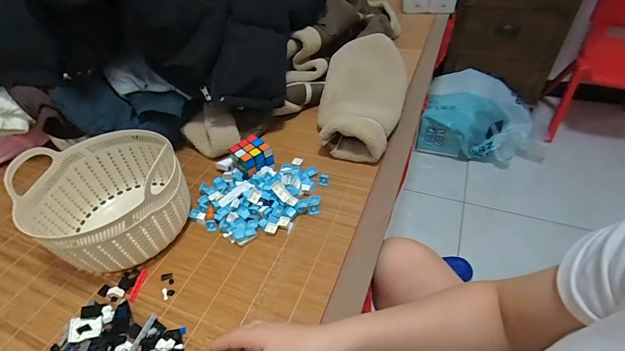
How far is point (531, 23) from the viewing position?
4.109 feet

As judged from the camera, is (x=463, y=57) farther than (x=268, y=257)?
Yes

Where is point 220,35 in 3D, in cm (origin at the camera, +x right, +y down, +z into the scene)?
(-18.6, -28.3, 66.7)

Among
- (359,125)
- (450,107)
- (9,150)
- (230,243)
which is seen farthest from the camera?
(450,107)

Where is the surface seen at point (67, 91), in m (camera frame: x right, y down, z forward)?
(-0.466, -0.161, 0.633)

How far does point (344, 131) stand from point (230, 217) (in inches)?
10.26

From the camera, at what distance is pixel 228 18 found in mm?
685

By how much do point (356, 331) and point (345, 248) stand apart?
17.8 cm

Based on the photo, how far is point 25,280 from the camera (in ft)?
1.73

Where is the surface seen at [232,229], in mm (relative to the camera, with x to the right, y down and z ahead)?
(-134, 91, 553)

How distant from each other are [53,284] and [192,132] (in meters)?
0.36

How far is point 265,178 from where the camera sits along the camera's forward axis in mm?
616

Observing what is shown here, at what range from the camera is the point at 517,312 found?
33.6 cm

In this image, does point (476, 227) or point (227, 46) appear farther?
point (476, 227)

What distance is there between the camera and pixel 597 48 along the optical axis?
1265mm

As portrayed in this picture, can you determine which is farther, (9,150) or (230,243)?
(9,150)

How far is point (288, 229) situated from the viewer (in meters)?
0.55

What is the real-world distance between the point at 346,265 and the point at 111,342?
32.7 centimetres

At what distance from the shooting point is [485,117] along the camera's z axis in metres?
1.28

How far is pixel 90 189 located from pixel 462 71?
135.7 centimetres

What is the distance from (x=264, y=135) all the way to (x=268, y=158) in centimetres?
12.7

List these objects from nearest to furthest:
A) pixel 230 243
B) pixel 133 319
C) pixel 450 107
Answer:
pixel 133 319
pixel 230 243
pixel 450 107

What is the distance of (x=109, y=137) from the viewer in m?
0.59
